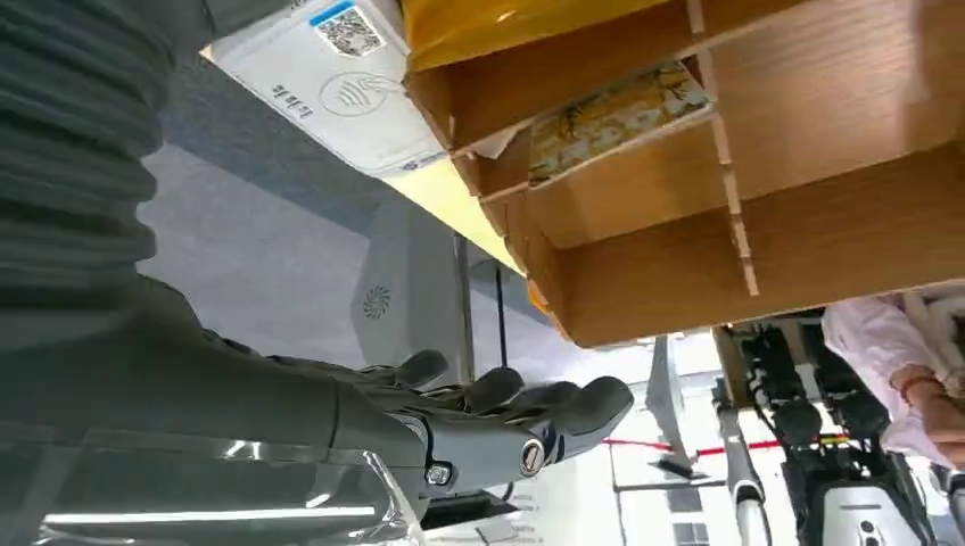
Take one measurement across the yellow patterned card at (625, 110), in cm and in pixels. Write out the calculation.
True span ≈ 5.4 cm
Endpoints: (530, 154), (694, 79)
Apparent span = √((694 - 530)² + (154 - 79)²) = 180 px
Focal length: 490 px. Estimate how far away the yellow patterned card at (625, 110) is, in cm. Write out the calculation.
Distance from the camera = focal length × true span / apparent span = 490 × 5.4 / 180 = 14.7 cm
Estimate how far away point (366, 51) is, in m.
0.22
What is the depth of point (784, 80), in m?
0.21
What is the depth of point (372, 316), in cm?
123.8
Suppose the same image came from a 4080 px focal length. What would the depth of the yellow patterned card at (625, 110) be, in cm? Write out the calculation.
Distance from the camera = focal length × true span / apparent span = 4080 × 5.4 / 180 = 122.4 cm
